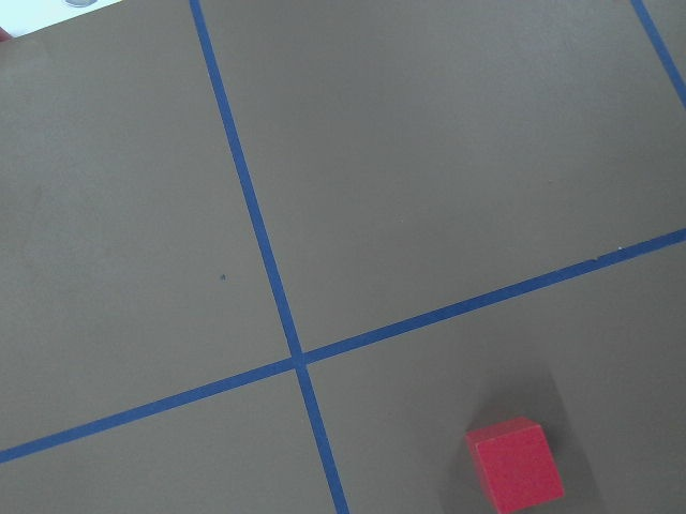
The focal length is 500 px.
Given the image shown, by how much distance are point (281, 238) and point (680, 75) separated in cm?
39.3

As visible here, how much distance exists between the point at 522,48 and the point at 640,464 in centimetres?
37.5

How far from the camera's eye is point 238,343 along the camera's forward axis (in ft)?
1.430

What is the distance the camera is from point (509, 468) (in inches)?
13.95

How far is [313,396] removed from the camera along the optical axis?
1.390 ft

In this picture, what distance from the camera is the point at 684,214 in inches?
16.86

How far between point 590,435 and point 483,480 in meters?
0.101

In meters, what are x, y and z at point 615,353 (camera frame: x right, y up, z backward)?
(0.226, -0.079, -0.412)

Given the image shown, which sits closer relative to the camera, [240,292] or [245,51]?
[240,292]

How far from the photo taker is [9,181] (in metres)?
0.479

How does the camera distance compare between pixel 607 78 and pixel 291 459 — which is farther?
pixel 607 78

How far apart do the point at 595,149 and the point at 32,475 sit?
57.1 centimetres

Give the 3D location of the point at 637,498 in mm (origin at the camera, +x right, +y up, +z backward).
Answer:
(233, -190, -392)

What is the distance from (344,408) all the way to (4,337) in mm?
316

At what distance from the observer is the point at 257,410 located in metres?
0.424

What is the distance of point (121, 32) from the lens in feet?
1.640

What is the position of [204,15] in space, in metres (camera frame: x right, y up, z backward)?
(-0.139, 0.244, -0.497)

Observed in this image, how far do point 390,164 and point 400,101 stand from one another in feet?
0.206

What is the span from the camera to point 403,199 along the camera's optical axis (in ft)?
1.472

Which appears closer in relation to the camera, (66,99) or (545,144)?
(545,144)

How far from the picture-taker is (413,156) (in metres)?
0.455

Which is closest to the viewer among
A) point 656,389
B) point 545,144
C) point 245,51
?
point 656,389

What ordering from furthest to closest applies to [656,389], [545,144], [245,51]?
[245,51] > [545,144] > [656,389]
